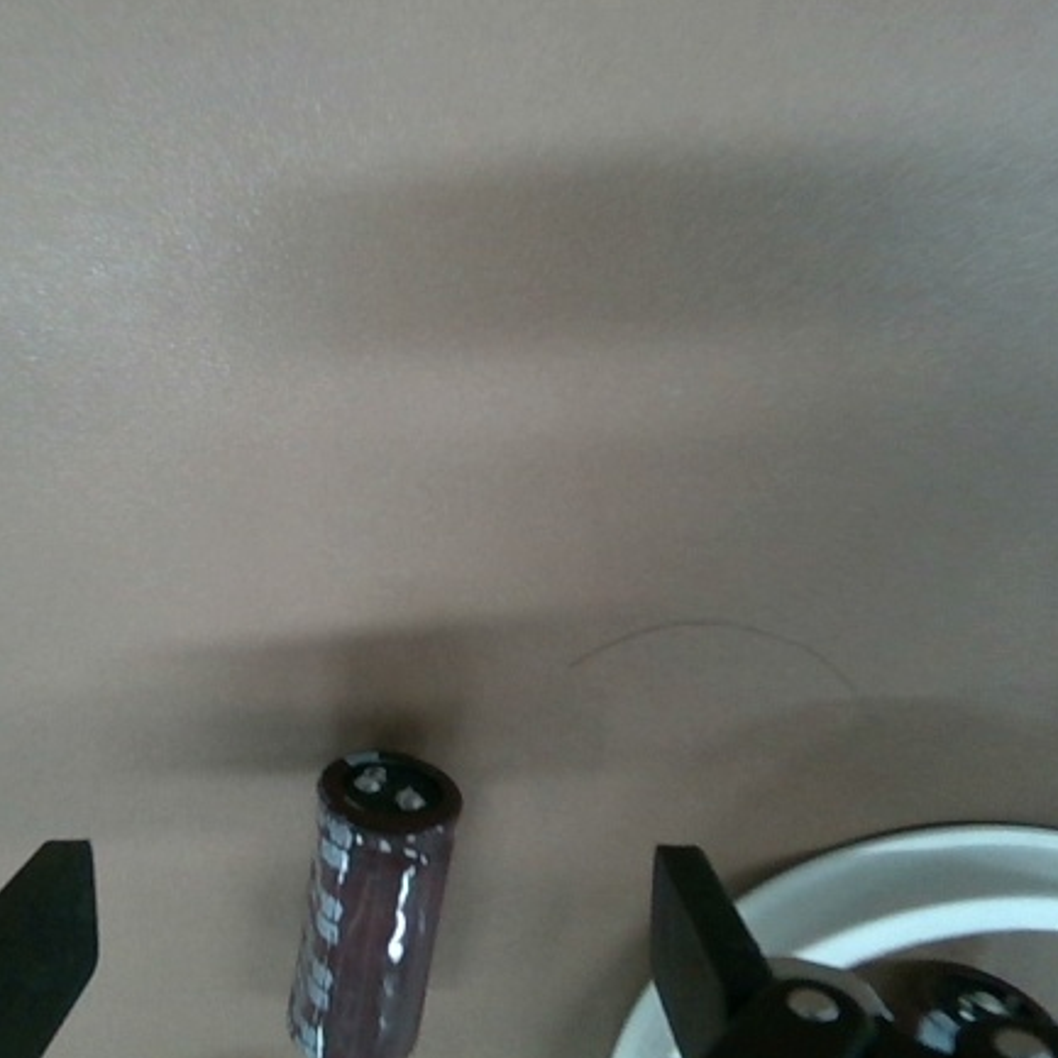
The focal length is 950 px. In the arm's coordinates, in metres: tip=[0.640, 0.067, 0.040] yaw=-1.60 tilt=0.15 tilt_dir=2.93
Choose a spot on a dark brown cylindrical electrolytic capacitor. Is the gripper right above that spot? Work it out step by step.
Dark brown cylindrical electrolytic capacitor: pixel (389, 807)
Where the gripper would land: (381, 841)
Gap right in the image ≈ 0.001 m
Gap up in the image ≈ 0.003 m
Image right, in the arm's axes = (cos(yaw), sin(yaw)) = (cos(-1.60), sin(-1.60)) = (-0.029, -1.000)
Image up, in the arm's axes = (-sin(yaw), cos(yaw)) = (1.000, -0.029)
Move = gap right × image right + gap up × image up = 0.001 × (-0.029, -1.000) + 0.003 × (1.000, -0.029) = (0.003, -0.001) m
Goal = tip + move = (0.640, 0.067) + (0.003, -0.001) = (0.643, 0.066) m
Length of the move = √(0.003² + (-0.001)²) = 0.003 m
Lined up (within 0.02 m)? 0.003 < 0.02, so yes
